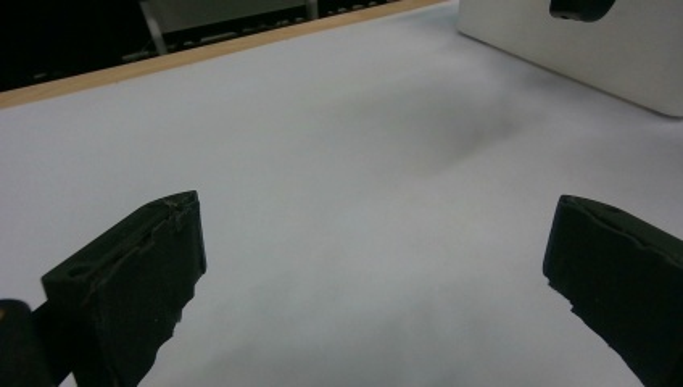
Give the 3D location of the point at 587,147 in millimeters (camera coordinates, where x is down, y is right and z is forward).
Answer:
(-35, 191, 268)

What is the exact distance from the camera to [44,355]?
0.053m

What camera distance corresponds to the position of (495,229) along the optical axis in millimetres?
210

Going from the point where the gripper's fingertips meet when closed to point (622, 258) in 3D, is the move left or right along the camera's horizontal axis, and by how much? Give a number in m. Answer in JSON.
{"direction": "right", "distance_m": 0.047}

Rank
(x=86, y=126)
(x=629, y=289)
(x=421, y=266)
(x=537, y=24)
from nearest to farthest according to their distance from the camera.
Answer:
(x=629, y=289)
(x=421, y=266)
(x=86, y=126)
(x=537, y=24)

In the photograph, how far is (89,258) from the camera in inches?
2.37

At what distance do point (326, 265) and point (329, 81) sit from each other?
21.9 cm

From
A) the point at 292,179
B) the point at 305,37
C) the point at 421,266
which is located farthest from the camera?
the point at 305,37

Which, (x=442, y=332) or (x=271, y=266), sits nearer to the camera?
(x=442, y=332)

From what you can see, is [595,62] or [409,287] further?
[595,62]

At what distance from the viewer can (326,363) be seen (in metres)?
0.155

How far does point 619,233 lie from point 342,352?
12.2cm

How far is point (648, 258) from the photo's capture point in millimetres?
66

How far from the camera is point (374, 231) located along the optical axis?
0.210 m

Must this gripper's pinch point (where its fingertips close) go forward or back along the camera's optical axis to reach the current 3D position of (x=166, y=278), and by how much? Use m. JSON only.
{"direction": "back", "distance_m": 0.038}

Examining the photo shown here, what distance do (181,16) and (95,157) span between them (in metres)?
1.521

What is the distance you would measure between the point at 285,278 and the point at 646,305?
151 mm

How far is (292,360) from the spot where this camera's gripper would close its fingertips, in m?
0.088

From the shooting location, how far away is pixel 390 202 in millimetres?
228

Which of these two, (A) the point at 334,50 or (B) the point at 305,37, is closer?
(A) the point at 334,50

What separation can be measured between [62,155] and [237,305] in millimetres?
206

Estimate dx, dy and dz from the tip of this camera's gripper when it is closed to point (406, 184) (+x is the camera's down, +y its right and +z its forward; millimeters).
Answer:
(-12, 35, 127)

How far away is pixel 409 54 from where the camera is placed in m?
0.398

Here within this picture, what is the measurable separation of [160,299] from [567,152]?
0.290 metres

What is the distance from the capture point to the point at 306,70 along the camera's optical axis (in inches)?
14.55

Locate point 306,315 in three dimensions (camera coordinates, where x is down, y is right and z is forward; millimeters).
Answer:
(60, -16, 172)

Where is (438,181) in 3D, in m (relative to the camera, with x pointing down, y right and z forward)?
(-0.008, 0.069, 0.242)
